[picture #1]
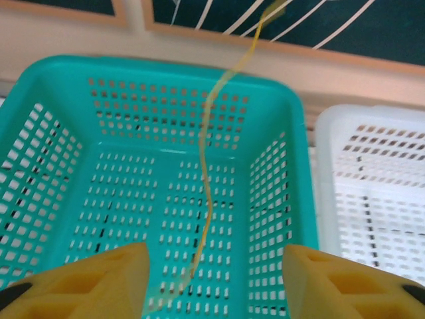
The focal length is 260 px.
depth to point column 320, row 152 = 225 millimeters
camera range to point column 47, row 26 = 302 millimeters
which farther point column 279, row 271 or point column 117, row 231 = Point column 117, row 231
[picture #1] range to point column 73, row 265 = 73 millimeters
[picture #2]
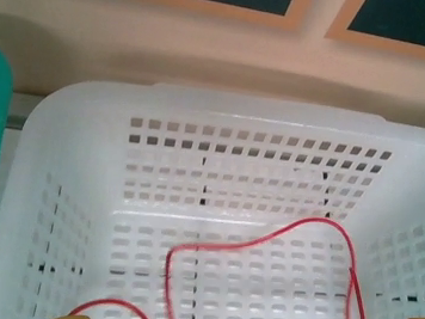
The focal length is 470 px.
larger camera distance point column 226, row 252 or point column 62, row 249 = Point column 226, row 252
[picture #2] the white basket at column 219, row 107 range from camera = 269 millimeters
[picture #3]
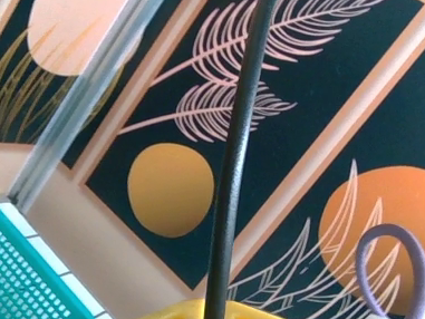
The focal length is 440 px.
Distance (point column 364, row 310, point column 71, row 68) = 659 millimeters
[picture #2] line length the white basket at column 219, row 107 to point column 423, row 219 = 151 millimeters
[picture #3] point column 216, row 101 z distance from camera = 791 millimeters
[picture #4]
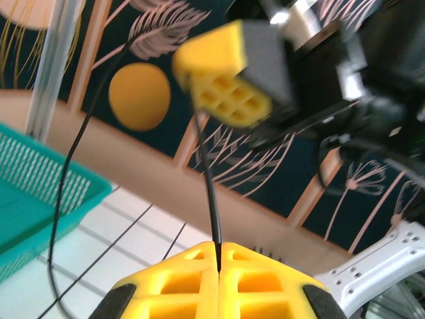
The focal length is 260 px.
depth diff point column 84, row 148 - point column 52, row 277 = 383 millimeters
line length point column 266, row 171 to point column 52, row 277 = 508 millimeters
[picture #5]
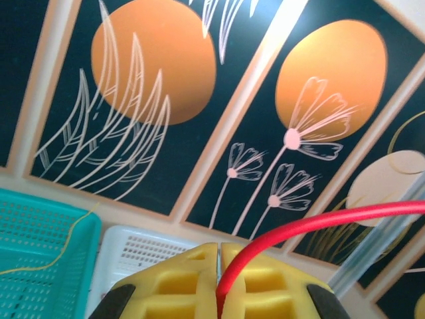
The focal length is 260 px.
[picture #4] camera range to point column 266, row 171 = 689 millimeters
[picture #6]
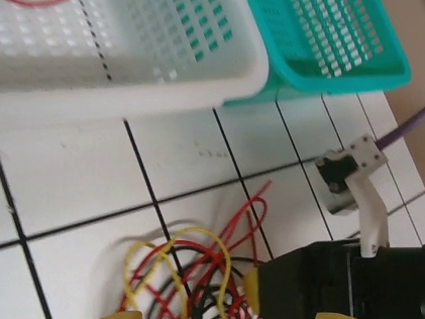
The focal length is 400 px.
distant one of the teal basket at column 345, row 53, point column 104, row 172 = The teal basket at column 345, row 53
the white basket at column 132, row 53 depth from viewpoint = 341 millimeters
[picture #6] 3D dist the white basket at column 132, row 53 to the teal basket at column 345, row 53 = 285 millimeters
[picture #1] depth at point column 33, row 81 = 236 millimeters
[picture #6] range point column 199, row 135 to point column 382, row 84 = 194 millimeters
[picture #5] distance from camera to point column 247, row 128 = 576 millimeters
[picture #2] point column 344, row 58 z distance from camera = 326 millimeters
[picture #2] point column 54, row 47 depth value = 337 millimeters
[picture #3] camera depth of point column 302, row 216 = 736 millimeters
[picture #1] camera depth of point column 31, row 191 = 238 millimeters
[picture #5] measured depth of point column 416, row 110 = 638 millimeters
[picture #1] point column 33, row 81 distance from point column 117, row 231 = 164 millimeters
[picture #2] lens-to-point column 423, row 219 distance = 297 millimeters
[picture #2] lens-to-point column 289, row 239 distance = 347 millimeters
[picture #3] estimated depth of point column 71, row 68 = 818 millimeters
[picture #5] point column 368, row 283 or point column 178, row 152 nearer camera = Point column 178, row 152
